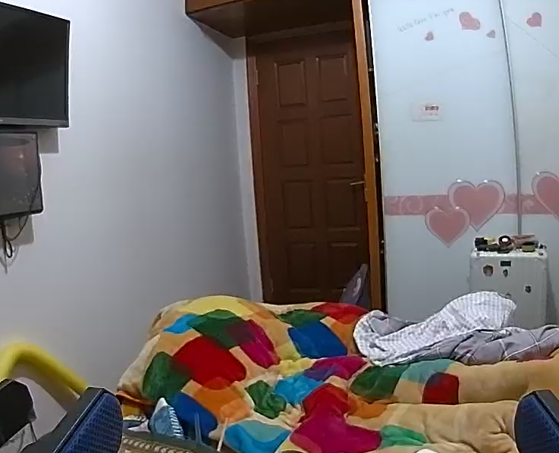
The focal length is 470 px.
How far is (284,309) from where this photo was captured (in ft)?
5.08

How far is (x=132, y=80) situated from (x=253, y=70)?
123.8 cm

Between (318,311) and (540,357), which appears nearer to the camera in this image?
(540,357)

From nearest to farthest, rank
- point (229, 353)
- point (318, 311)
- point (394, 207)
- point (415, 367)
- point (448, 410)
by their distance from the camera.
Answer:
point (448, 410) → point (415, 367) → point (229, 353) → point (318, 311) → point (394, 207)

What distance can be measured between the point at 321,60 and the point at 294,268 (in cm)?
144.3

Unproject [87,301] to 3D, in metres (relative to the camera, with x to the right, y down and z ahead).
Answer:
(-0.805, 0.298, 1.830)

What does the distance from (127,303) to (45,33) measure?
124.4 cm

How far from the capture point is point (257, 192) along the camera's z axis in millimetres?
3296

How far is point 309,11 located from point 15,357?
2502mm

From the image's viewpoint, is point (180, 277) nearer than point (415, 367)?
No

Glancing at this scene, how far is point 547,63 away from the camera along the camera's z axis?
6.497 feet

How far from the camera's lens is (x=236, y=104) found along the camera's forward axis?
3.28 metres

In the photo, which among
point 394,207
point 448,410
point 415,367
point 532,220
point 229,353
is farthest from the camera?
point 394,207

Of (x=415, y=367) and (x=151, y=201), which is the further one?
(x=151, y=201)

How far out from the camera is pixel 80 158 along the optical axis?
184.5 cm

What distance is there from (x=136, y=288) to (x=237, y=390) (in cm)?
131.2

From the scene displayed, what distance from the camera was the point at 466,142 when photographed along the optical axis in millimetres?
2194

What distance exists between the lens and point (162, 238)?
2400mm

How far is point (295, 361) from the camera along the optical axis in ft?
3.93

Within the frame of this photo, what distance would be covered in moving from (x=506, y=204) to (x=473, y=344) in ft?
4.60

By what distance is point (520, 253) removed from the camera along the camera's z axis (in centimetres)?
184.5

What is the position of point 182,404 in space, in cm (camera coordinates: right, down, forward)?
(-21.1, 37.4, 93.0)

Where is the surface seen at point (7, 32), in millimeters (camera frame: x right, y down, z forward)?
(-959, -697, 1349)
